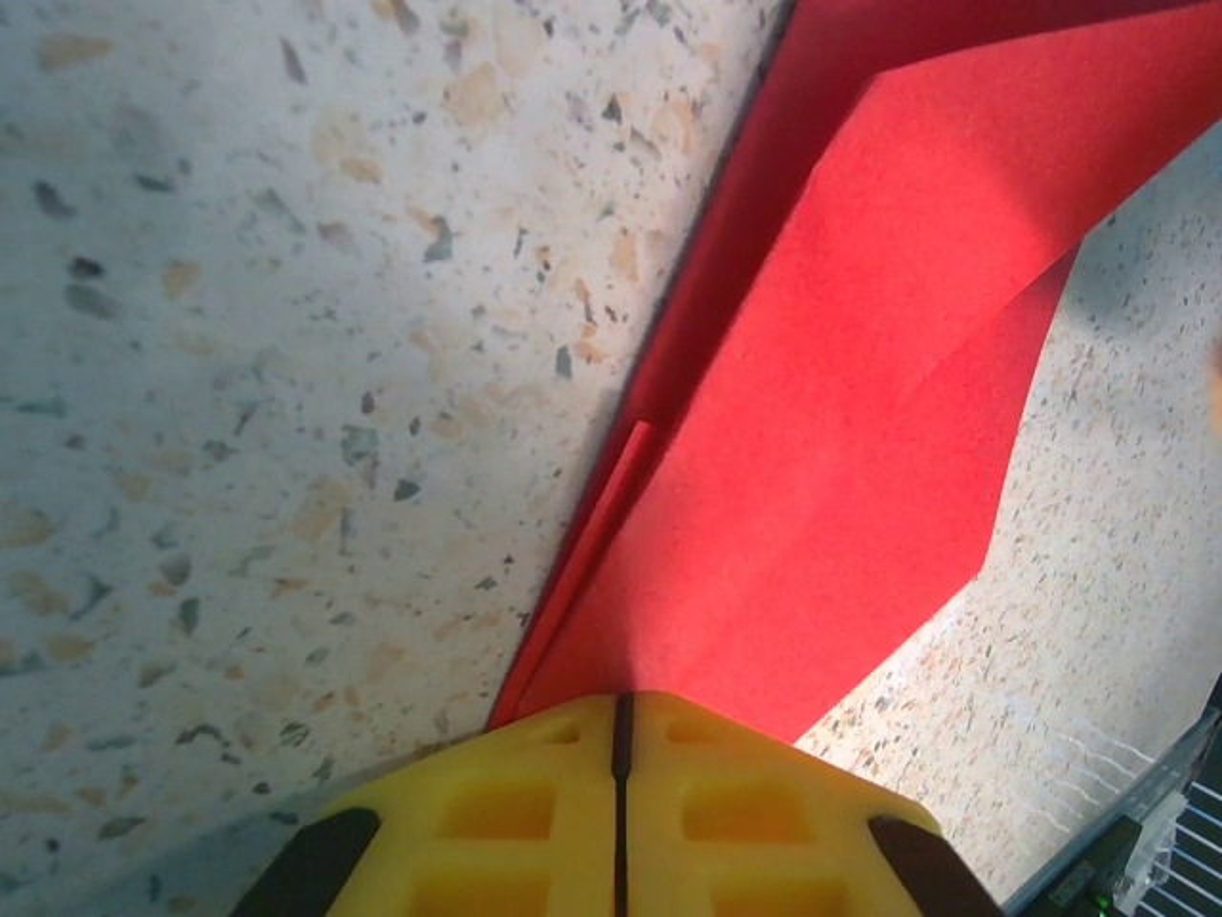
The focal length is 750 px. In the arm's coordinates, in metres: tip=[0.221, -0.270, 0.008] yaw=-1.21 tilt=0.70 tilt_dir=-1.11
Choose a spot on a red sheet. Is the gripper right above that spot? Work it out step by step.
Red sheet: pixel (833, 377)
Spot straight below the gripper: (612, 723)
Gap right in the image ≈ 0.033 m
Gap up in the image ≈ 0.040 m
Image right, in the arm's axes = (cos(yaw), sin(yaw)) = (cos(-1.21), sin(-1.21)) = (0.353, -0.936)
Image up, in the arm's axes = (-sin(yaw), cos(yaw)) = (0.936, 0.353)
Move = gap right × image right + gap up × image up = 0.033 × (0.353, -0.936) + 0.040 × (0.936, 0.353) = (0.049, -0.017) m
Target = tip + move = (0.221, -0.270) + (0.049, -0.017) = (0.270, -0.287) m
Length of the move = √(0.049² + (-0.017)²) = 0.052 m
Lined up (within 0.02 m)? 0.052 ≥ 0.02, so no
